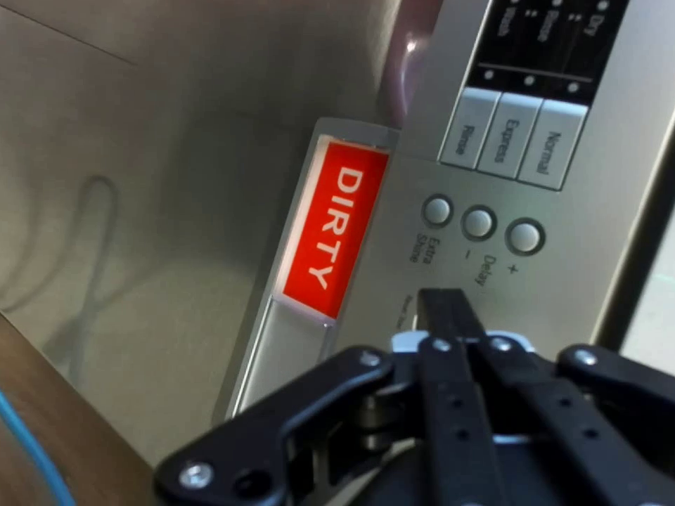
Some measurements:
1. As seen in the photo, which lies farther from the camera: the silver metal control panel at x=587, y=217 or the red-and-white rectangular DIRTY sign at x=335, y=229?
the red-and-white rectangular DIRTY sign
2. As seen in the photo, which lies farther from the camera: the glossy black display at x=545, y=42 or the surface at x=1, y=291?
the surface at x=1, y=291
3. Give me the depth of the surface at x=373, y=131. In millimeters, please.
around 226 millimeters
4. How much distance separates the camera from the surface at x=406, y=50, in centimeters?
around 24.4 centimeters
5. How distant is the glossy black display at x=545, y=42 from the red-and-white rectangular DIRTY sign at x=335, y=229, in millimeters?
around 114 millimeters
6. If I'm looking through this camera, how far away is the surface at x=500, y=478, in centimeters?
around 7.5 centimeters
